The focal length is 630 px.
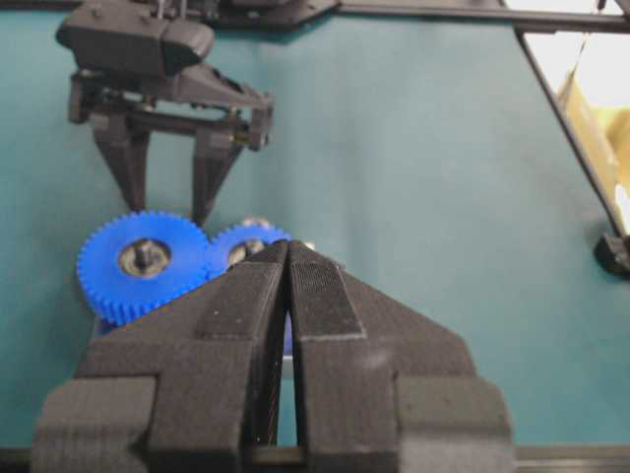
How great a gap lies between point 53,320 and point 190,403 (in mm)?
412

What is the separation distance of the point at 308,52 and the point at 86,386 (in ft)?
2.26

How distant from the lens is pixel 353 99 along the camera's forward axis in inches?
26.13

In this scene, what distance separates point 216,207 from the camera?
53.6 cm

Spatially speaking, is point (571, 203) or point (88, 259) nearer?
point (88, 259)

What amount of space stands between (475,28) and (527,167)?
0.27 m

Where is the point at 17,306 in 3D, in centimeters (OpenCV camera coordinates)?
(-20.7, 5.4, 45.2)

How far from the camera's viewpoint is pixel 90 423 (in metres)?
0.07

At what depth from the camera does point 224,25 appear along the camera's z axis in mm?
742

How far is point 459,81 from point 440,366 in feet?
2.20

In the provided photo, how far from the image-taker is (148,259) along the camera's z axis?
15.64 inches

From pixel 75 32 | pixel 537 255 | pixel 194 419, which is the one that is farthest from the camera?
pixel 537 255

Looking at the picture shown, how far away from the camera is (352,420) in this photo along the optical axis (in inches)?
2.74

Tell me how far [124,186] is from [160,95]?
0.09m

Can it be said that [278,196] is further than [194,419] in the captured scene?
Yes

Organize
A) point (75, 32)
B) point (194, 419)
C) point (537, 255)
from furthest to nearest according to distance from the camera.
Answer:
point (537, 255) → point (75, 32) → point (194, 419)

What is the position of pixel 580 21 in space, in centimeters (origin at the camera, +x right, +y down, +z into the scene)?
(36.1, -27.5, 81.1)

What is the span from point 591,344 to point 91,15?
412 mm

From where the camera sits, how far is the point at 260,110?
1.460ft

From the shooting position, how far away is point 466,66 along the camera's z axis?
72.4 cm

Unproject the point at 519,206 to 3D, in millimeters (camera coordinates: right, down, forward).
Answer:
(194, -23, 562)

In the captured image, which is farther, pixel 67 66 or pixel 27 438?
pixel 67 66

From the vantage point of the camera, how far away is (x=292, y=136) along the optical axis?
2.008 feet
